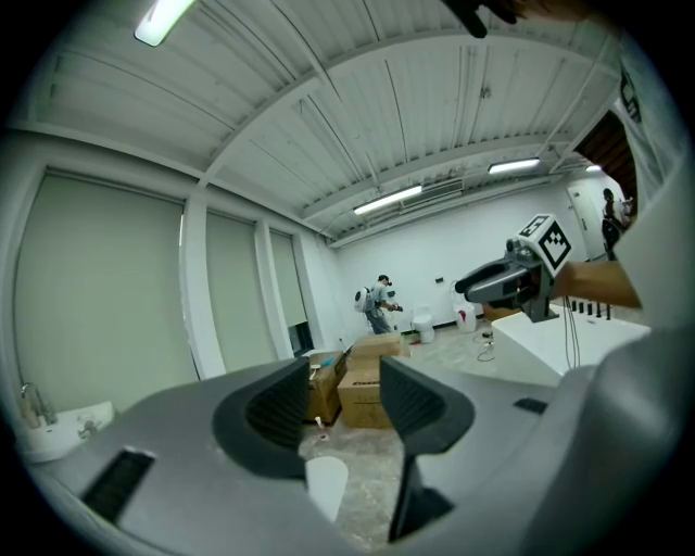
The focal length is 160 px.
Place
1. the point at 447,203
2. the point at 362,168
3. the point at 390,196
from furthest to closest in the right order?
the point at 447,203 → the point at 390,196 → the point at 362,168

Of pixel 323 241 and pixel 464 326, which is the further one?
pixel 323 241

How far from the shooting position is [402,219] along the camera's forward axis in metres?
3.175

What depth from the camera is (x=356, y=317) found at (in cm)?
385.3

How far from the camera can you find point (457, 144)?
165.6cm

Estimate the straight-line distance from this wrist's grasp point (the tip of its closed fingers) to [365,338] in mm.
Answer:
1925

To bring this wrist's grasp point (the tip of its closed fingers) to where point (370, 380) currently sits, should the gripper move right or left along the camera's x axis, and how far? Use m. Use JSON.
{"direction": "right", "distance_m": 0.203}

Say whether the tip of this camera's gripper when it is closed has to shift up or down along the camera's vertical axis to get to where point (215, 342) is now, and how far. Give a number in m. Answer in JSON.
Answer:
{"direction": "down", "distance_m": 0.529}

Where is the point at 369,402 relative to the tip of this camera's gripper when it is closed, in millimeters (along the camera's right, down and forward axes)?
(186, 945, 1004)

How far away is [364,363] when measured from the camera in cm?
150.9

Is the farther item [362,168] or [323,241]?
[323,241]

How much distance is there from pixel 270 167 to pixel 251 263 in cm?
121.2

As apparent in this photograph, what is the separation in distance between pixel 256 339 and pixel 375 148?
2724mm

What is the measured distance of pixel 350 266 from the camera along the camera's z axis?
401.4cm

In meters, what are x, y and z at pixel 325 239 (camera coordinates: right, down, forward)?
(-0.482, -0.911, 3.833)

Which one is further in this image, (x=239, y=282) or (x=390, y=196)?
(x=390, y=196)

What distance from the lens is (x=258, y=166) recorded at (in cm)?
153.5

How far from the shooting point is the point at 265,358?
5.712 feet

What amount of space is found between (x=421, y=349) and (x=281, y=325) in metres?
2.289

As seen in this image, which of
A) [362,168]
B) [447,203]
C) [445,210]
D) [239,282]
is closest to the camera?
[239,282]

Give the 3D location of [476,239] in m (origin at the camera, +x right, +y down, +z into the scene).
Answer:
(2.794, -0.815, 2.909)

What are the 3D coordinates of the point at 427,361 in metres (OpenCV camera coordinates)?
(1.177, 1.205, 2.062)

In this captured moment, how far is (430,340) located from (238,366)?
3.026 m

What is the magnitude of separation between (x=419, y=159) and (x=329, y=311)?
2960 mm

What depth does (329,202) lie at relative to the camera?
2.468 metres

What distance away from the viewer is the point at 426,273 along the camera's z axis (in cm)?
333.0

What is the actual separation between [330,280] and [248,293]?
6.255ft
